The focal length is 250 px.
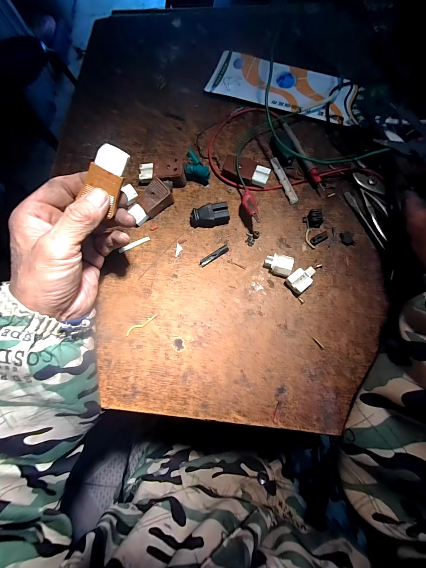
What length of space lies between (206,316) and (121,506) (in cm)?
27.8

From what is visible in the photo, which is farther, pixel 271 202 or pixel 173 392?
pixel 271 202

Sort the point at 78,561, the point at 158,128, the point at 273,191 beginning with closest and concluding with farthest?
the point at 78,561 < the point at 273,191 < the point at 158,128

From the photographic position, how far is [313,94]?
0.346 m

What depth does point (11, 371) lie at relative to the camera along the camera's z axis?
0.190 metres

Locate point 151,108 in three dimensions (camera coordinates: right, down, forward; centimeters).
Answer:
(-9.0, -25.7, 36.4)

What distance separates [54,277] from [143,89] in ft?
1.119

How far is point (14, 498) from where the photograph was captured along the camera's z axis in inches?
9.46

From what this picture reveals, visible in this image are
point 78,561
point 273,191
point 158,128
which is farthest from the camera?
point 158,128

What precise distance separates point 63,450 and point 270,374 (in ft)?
0.764

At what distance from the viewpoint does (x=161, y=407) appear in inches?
10.48

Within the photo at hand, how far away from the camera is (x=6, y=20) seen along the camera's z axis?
1264mm

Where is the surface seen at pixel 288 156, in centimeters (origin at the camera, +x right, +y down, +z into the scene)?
(9.7, -16.3, 31.9)

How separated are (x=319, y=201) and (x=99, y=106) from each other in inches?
13.63

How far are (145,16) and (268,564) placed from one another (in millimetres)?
739

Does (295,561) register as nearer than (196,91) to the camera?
Yes

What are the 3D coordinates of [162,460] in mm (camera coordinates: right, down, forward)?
(-99, 346, 488)

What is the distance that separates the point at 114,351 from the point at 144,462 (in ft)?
1.191

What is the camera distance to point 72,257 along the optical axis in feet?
0.645

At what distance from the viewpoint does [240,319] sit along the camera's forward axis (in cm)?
28.6

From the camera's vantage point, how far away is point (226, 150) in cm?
34.2

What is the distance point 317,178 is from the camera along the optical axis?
0.309m
